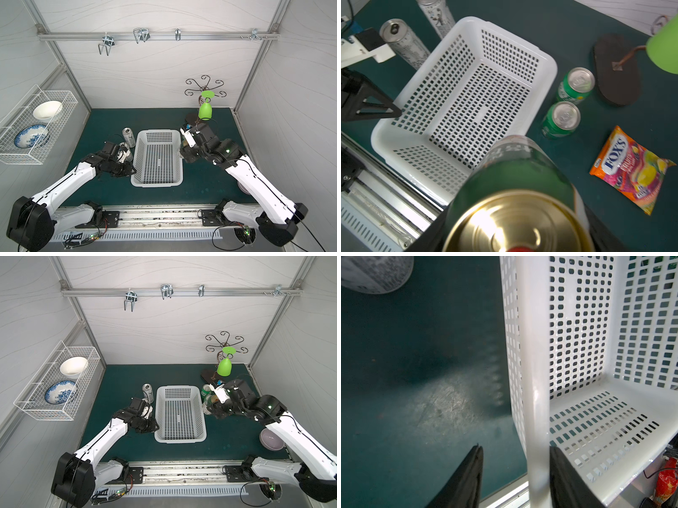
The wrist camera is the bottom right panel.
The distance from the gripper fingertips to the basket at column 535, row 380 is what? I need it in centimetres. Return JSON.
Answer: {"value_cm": 5.9}
